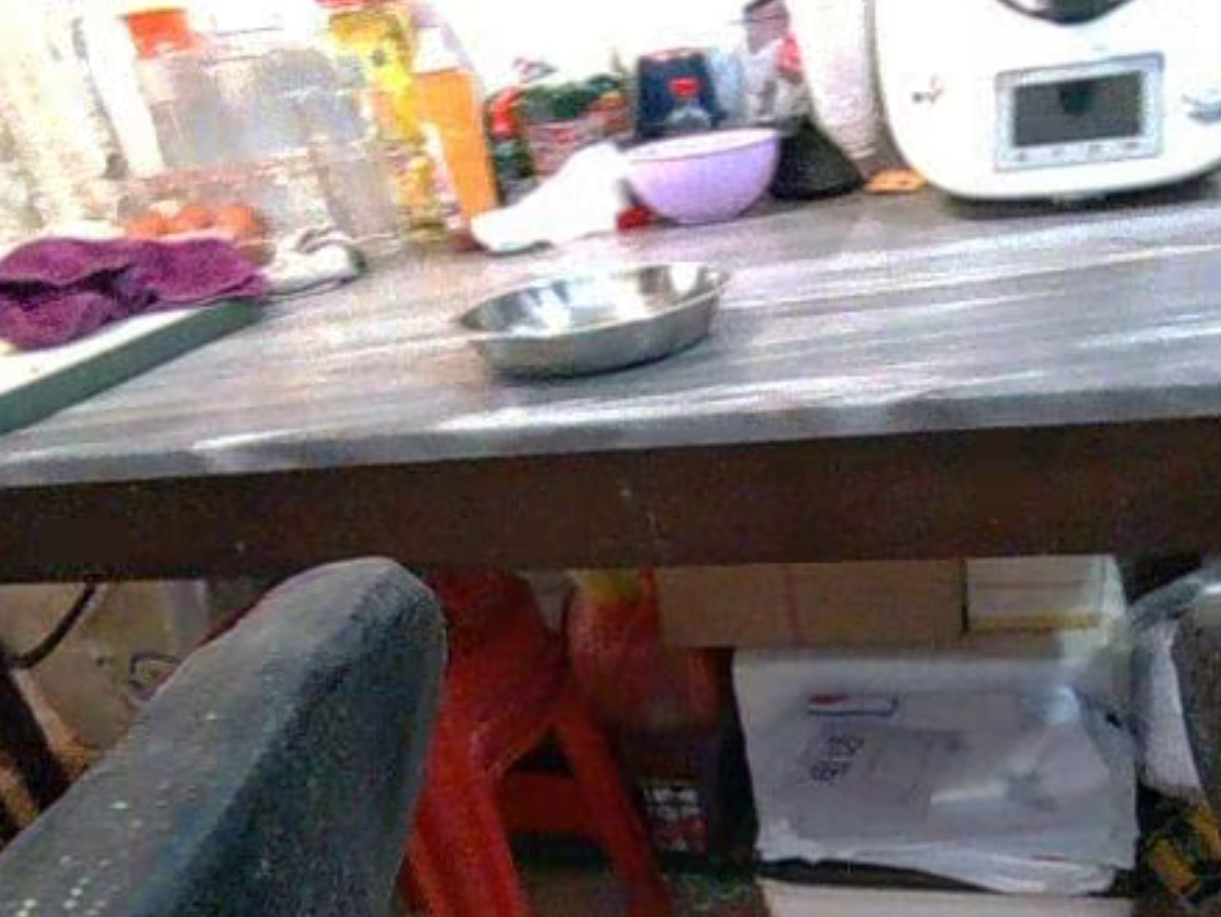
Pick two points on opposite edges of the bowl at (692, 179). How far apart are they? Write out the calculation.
Actual span ≈ 11.9 cm
Opposite edges: (634, 188), (772, 168)
Span in the image = √((772 - 634)² + (188 - 168)²) = 139 px
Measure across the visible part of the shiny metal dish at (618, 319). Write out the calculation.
Actual span ≈ 12.8 cm
Opposite edges: (469, 341), (715, 305)
Span in the image = √((715 - 469)² + (341 - 305)²) = 249 px
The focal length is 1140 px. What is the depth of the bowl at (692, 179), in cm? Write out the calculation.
Distance = focal length × actual span / span in the image = 1140 × 11.9 / 139 = 97.6 cm
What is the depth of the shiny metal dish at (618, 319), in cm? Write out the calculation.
Distance = focal length × actual span / span in the image = 1140 × 12.8 / 249 = 58.6 cm
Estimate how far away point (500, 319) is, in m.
0.652
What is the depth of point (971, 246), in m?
0.751
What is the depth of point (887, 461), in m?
0.535
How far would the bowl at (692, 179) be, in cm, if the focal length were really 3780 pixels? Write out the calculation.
Distance = focal length × actual span / span in the image = 3780 × 11.9 / 139 = 323.6 cm
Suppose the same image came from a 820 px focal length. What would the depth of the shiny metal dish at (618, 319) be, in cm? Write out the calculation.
Distance = focal length × actual span / span in the image = 820 × 12.8 / 249 = 42.2 cm
